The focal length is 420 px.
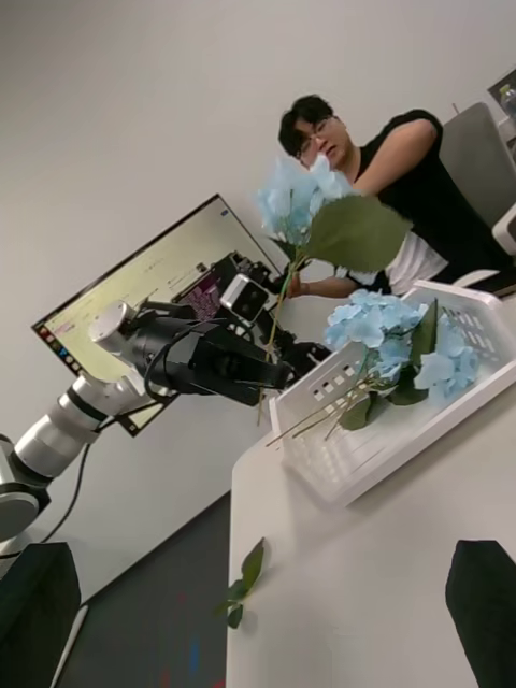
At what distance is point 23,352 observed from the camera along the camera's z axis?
2448mm

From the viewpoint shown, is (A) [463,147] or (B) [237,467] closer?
(B) [237,467]

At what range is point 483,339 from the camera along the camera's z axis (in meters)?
0.627

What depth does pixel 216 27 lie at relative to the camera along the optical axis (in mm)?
2133

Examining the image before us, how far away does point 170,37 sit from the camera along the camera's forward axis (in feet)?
7.007

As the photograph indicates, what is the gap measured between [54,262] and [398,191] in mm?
1937

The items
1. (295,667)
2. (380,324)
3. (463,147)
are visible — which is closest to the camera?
(295,667)

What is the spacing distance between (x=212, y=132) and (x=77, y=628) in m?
3.109

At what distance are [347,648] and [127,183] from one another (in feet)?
7.684

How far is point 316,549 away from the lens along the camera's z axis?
23.09 inches

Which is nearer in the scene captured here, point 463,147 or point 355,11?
point 463,147

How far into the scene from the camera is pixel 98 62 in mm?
2145

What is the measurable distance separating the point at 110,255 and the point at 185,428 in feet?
3.605

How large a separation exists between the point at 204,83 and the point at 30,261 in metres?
1.349

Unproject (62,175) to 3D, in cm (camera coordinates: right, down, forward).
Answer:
(-101.9, -91.4, 225.5)

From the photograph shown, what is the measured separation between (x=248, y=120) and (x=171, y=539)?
258.2 centimetres

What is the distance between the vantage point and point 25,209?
7.471ft

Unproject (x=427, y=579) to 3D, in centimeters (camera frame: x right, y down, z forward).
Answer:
(18.1, 24.3, 43.3)

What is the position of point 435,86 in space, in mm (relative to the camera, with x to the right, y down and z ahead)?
(963, -1361, 2194)

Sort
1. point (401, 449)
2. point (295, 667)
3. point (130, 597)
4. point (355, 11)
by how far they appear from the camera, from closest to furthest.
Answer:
point (295, 667), point (401, 449), point (355, 11), point (130, 597)

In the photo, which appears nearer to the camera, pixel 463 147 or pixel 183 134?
pixel 463 147

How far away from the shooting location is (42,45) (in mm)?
2106

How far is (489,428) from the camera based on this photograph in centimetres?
53.9
